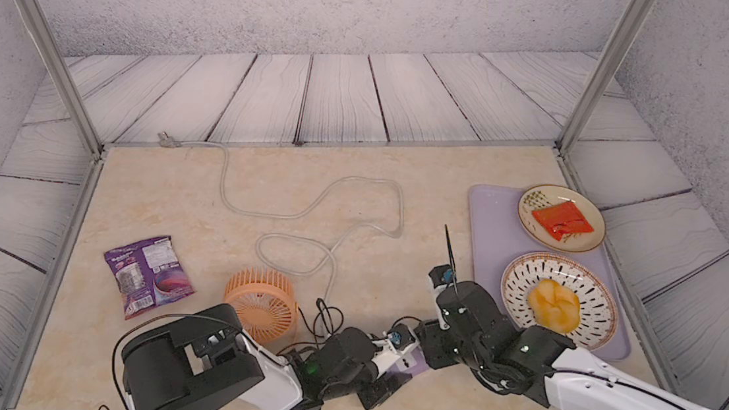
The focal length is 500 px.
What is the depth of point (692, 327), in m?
0.88
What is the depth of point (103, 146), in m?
1.27
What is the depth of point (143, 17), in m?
1.01
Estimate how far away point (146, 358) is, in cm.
50.1
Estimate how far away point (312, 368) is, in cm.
71.8
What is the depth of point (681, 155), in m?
0.90
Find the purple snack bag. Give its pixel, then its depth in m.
(150, 273), 0.972 m
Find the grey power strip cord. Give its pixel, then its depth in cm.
(281, 248), 104.2 cm
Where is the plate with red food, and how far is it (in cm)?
(561, 219), 105.8 cm
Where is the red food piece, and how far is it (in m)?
(562, 219), 1.056 m
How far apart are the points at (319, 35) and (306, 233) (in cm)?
41.9
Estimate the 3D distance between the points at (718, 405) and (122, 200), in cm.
118.3
